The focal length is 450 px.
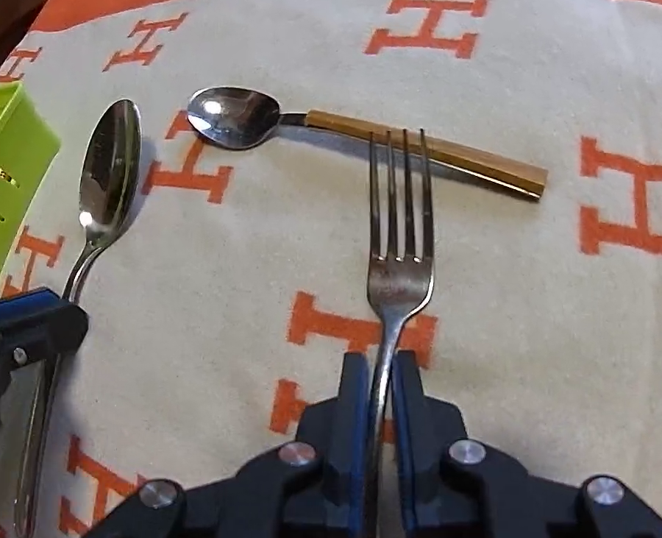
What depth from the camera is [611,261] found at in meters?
0.118

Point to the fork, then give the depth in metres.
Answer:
(397, 256), 0.138 metres

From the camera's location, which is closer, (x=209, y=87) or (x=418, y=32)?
(x=418, y=32)

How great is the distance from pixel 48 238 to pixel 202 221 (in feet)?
0.322

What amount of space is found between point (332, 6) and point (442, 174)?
0.116 metres

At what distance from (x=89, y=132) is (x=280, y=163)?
0.131m

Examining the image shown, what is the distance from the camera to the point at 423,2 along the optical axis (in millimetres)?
179

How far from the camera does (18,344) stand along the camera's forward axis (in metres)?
0.133

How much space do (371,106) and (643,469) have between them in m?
0.156

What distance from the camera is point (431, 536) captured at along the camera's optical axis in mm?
66

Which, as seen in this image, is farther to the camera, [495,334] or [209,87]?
[209,87]

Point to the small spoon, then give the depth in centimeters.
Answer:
[235, 116], 17.5 centimeters

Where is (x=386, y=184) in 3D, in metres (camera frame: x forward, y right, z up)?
(0.149, 0.018, 0.028)

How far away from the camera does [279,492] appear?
2.80 inches

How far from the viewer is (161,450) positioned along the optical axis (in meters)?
0.139

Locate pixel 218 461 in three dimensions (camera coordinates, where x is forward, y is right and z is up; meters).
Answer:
(0.132, -0.037, -0.061)

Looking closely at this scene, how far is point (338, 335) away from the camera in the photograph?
0.445 ft

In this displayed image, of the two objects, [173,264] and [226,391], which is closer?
[226,391]

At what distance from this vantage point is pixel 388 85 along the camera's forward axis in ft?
0.543
